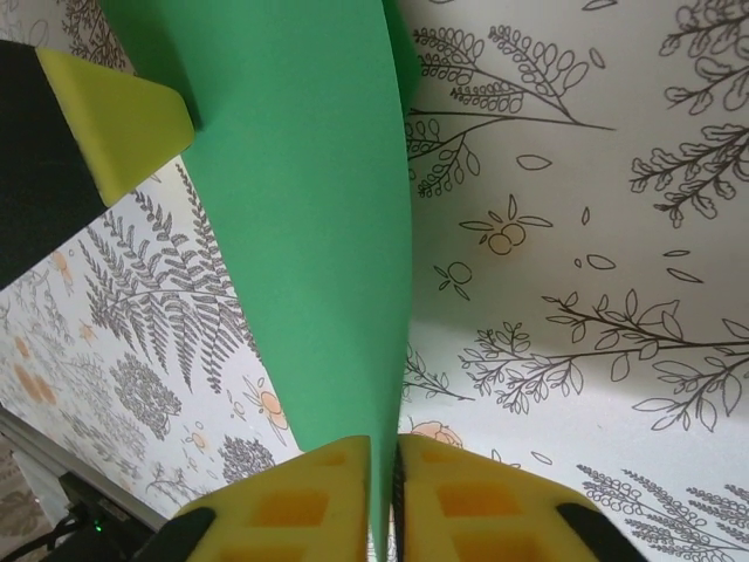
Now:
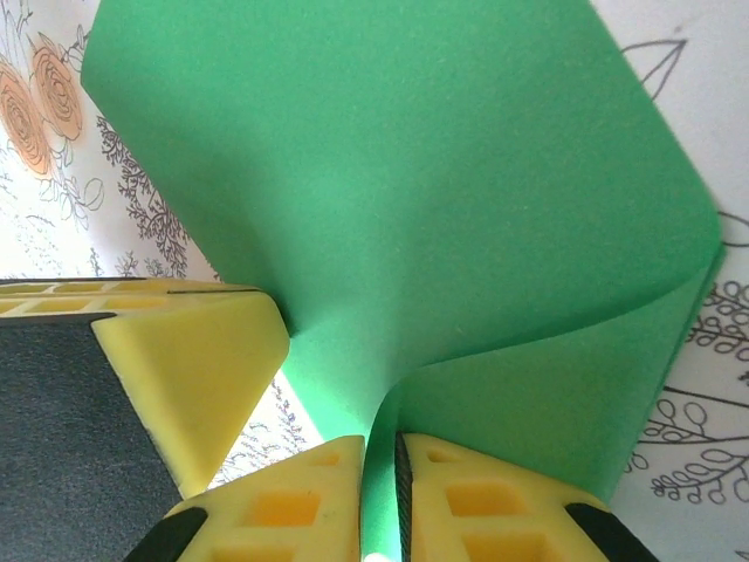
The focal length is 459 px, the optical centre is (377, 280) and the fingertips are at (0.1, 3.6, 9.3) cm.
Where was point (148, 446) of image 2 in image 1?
[75, 152]
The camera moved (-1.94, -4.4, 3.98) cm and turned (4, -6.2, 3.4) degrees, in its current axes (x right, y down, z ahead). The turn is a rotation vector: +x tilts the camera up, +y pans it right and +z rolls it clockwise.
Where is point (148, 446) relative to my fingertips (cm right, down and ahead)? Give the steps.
In image 1: (75, 152)
Lens distortion: small
With the camera's turn undone = (75, 152) rotated by (-4, 6.2, -3.4) degrees = (140, 208)
Parallax in y = 208 - 446 = -238 px
Pixels from centre = 208 - 280 = -72 px
Depth = (focal length * move down - pixels from centre * move ahead) / parallax = (459 * (-4.4) - (-72) * 3.98) / (-238) = (-2019.6 - (-286.56)) / (-238) = -1733.04 / (-238) = 7.3 cm
Right of the camera = (x - centre x) * depth / focal length = (148 - 377) * 7.3 / 459 = -3.6 cm
Down from the camera = (y - centre y) * depth / focal length = (446 - 280) * 7.3 / 459 = 2.6 cm
Offset = (right, down, depth) - fingertips = (-3.6, 2.6, 7.3) - (0.1, 3.6, 9.3) = (-3.7, -1.0, -2.0) cm
Between the fingers? maybe
